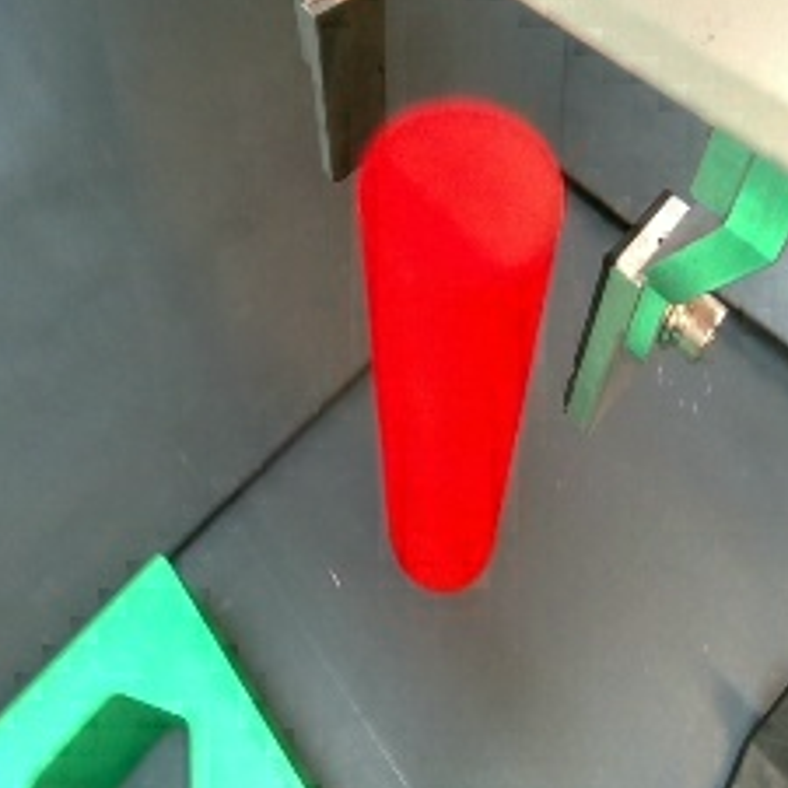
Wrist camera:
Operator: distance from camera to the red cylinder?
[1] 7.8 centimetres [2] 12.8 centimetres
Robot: 2
